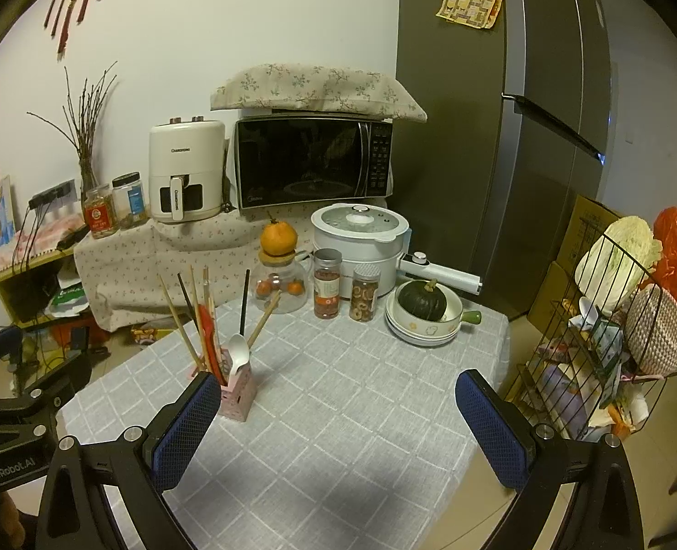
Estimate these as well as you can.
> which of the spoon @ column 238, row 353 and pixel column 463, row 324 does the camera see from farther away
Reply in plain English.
The more distant is pixel column 463, row 324.
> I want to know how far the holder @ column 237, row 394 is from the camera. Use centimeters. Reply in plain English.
35.0cm, roughly.
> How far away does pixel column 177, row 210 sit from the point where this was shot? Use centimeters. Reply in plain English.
Depth: 62.8cm.
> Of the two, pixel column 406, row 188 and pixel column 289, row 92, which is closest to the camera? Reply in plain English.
That would be pixel column 289, row 92.
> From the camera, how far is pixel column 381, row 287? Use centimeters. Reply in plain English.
Its depth is about 65.6cm.
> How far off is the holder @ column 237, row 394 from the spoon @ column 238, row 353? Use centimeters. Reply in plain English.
~6.4cm
